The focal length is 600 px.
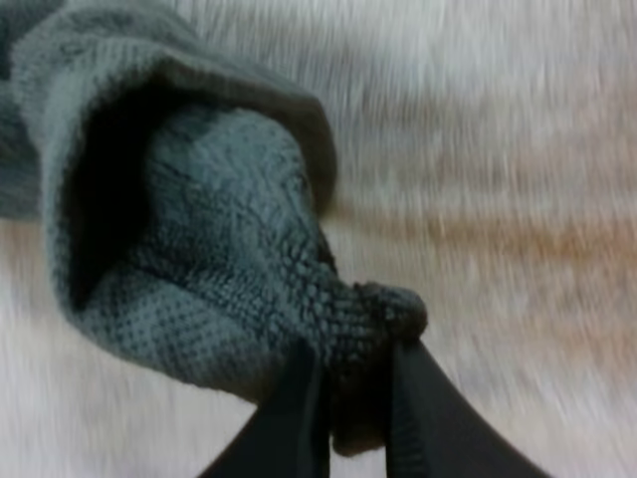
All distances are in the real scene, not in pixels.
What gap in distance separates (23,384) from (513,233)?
25.1 centimetres

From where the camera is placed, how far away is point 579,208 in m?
0.215

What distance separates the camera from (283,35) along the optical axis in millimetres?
250

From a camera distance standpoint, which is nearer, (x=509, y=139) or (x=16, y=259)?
(x=509, y=139)

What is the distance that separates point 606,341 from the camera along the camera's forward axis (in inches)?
8.44

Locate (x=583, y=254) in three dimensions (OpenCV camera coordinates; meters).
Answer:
(0.091, 0.002, 0.215)

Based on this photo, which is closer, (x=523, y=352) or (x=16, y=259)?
(x=523, y=352)

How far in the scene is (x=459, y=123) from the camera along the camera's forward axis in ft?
0.746

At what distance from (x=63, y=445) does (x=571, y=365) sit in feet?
0.791

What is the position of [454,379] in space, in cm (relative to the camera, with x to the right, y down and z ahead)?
(4.9, 5.0, 23.4)

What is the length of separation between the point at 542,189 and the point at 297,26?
0.384 feet

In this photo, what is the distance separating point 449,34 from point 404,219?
71mm

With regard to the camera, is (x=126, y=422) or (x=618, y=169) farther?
(x=126, y=422)

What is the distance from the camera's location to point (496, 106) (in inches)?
8.76

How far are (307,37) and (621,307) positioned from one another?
0.157 meters

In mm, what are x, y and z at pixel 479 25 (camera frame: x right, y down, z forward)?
(56, -81, 223)

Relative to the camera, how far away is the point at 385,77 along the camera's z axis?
0.236m

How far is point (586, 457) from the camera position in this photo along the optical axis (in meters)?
0.219

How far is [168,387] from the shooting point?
28.0 centimetres

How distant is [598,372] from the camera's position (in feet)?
0.708

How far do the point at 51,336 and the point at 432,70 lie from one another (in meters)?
0.221
